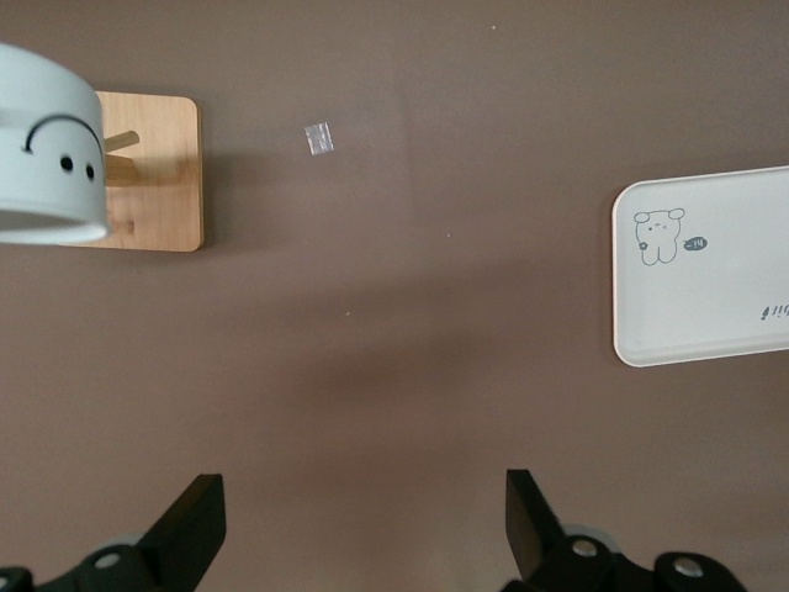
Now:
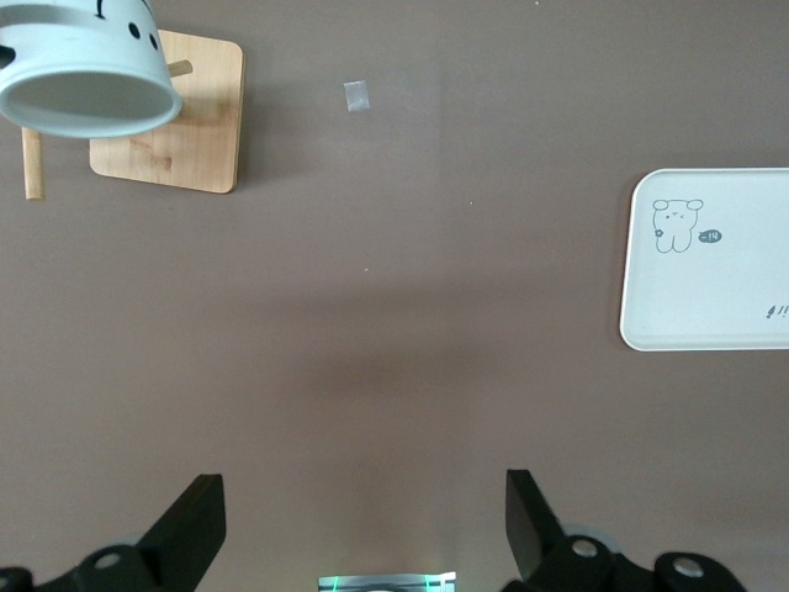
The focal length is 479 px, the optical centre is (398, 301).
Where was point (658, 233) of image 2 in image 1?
[643, 246]
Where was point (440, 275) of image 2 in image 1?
[425, 312]
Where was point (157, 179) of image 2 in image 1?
[120, 244]
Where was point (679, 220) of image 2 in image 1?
[662, 230]
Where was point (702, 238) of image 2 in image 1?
[687, 247]
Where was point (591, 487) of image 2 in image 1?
[602, 510]
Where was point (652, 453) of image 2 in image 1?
[661, 468]
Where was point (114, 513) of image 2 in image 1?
hidden
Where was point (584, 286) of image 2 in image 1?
[574, 307]
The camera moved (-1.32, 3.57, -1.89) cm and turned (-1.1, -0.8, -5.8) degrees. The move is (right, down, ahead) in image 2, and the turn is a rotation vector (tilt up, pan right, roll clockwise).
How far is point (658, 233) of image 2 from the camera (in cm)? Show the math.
Same point in image 1: (643, 246)
Lens distortion: small
Without the rotation = (643, 246) rotated by (1.1, 0.8, 5.8) degrees = (657, 262)
Disparity in y = 262 - 233 = 29 px
Pixels from centre = 262 - 301 = -39 px
Depth = (focal length * move down - pixels from centre * move ahead) / disparity = (479 * 3.57 - (-39) * (-1.89)) / 29 = (1710.03 - 73.71) / 29 = 1636.32 / 29 = 56.4 cm
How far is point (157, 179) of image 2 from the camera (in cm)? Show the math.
Same point in image 1: (120, 244)
Lens distortion: small
Without the rotation = (120, 244) rotated by (1.1, 0.8, 5.8) degrees = (136, 208)
Disparity in y = 208 - 179 = 29 px
Pixels from centre = 208 - 301 = -93 px
Depth = (focal length * move down - pixels from centre * move ahead) / disparity = (479 * 3.57 - (-93) * (-1.89)) / 29 = (1710.03 - 175.77) / 29 = 1534.26 / 29 = 52.9 cm
